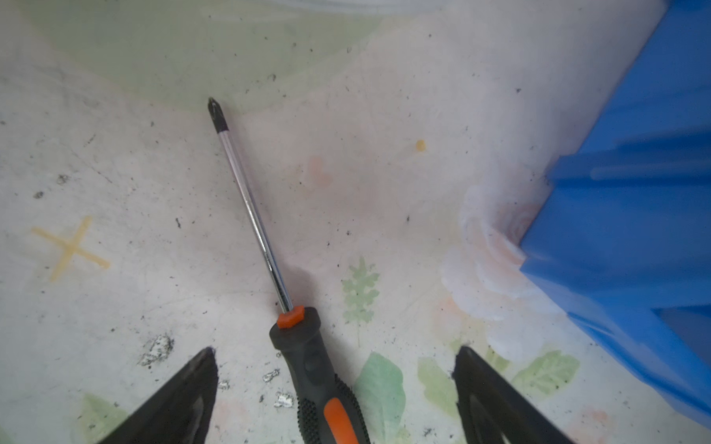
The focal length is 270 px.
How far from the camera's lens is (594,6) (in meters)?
0.17

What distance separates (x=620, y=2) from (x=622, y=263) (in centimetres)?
17.1

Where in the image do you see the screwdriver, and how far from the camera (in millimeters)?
(320, 379), 129 millimeters

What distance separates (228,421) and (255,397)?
18mm

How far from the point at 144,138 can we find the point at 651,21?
0.32 meters

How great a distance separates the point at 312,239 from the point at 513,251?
12.7 centimetres

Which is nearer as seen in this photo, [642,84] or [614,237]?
[614,237]

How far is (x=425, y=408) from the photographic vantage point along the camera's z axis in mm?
170

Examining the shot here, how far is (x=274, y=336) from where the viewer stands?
127mm

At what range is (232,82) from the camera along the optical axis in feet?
0.42

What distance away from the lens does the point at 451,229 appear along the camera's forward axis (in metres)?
0.16

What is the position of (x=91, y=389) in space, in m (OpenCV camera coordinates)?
(-0.129, 0.077, 0.123)

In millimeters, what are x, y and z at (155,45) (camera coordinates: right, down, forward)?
(-94, -78, 117)

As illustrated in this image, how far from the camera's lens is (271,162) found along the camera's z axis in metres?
0.14

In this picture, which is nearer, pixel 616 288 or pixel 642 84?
pixel 616 288

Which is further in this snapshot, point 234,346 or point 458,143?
point 458,143

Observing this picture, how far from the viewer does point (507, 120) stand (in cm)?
16.5

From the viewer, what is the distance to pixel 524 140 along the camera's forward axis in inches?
6.66
